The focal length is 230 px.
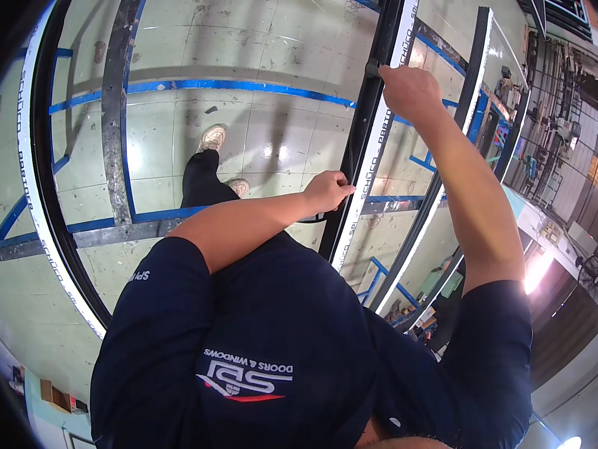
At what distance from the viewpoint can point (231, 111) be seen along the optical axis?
1066 millimetres

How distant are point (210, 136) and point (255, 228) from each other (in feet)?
3.048

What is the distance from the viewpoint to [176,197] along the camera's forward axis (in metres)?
1.191

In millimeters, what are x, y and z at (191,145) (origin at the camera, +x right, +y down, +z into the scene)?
(-578, -417, 1075)

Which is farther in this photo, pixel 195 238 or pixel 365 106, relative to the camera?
pixel 365 106

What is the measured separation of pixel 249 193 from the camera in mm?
1379

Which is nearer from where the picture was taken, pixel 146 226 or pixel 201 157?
pixel 146 226

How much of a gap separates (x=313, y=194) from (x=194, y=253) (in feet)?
0.810

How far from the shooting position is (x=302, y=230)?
1783mm

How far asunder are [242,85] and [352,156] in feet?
2.210

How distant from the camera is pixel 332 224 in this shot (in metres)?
0.610

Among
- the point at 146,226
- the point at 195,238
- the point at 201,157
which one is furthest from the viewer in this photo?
the point at 201,157

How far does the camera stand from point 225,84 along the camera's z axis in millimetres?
808

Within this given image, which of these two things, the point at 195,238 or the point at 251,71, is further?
the point at 251,71

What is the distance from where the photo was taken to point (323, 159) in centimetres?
149.1

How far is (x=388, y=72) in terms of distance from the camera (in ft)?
0.958

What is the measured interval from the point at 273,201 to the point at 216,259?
134 mm

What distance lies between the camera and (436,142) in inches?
10.27

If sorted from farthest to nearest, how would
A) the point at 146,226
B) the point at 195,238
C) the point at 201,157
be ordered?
the point at 201,157 → the point at 146,226 → the point at 195,238

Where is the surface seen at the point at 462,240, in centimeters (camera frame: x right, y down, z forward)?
(21.7, 2.0, 25.0)

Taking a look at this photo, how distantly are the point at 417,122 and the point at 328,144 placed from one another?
3.974ft

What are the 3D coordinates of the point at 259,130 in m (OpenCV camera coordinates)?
(-0.230, -0.523, 1.206)

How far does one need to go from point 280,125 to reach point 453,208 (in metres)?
1.163
